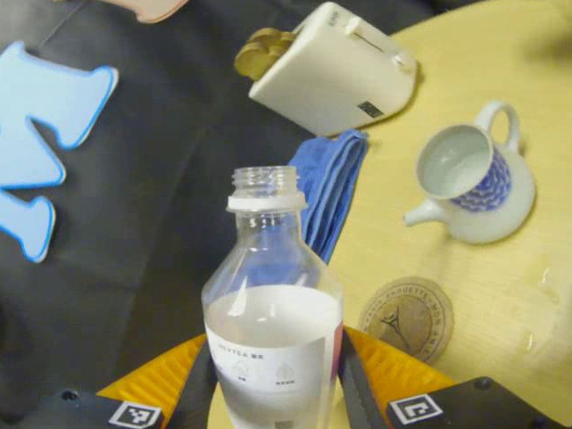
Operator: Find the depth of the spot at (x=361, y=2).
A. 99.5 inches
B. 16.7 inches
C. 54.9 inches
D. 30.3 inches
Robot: B
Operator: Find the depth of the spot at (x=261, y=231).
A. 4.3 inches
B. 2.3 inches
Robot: A
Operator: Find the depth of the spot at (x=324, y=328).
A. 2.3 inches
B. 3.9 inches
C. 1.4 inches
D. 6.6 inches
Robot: B
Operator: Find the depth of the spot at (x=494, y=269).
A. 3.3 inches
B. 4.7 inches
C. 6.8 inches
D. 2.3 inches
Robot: C
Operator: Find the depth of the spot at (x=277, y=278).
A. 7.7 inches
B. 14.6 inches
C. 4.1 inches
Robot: C
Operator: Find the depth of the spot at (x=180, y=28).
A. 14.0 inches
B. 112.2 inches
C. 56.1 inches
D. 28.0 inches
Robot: A
